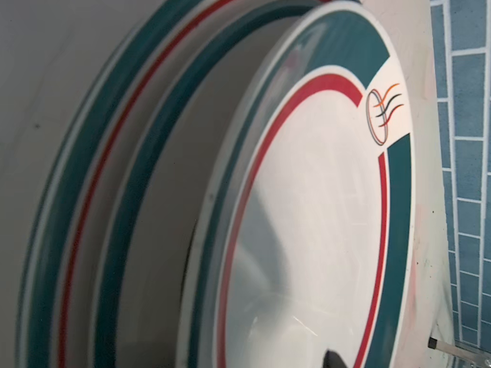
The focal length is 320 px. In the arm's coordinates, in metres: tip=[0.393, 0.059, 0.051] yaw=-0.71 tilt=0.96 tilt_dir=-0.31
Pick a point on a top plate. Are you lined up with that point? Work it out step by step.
Top plate: at (312, 215)
Spot straight below the gripper: (219, 332)
Gap right in the picture ≈ 0.055 m
Gap up in the picture ≈ 0.025 m
Picture right, in the arm's axes = (cos(yaw), sin(yaw)) = (cos(-0.71), sin(-0.71)) = (0.758, -0.652)
Picture up, in the arm's axes = (-sin(yaw), cos(yaw)) = (0.652, 0.758)
Move = gap right × picture right + gap up × picture up = 0.055 × (0.758, -0.652) + 0.025 × (0.652, 0.758) = (0.058, -0.017) m
Target = tip + move = (0.393, 0.059) + (0.058, -0.017) = (0.451, 0.042) m
Distance to move = √(0.058² + (-0.017)²) = 0.060 m
Lined up (within 0.02 m)? 0.060 ≥ 0.02, so no
